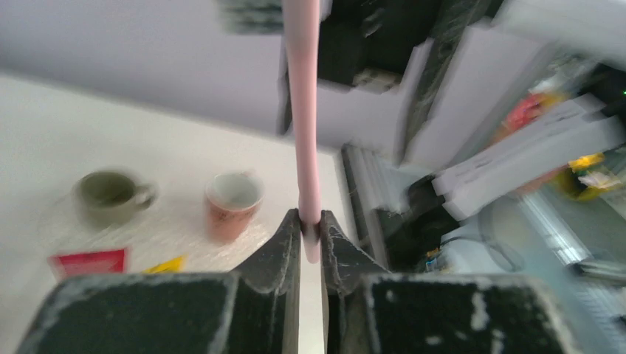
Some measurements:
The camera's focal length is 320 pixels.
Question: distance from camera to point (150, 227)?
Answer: About 17in from the camera.

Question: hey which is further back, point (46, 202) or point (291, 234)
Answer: point (46, 202)

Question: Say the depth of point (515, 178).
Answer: Its depth is about 16in.

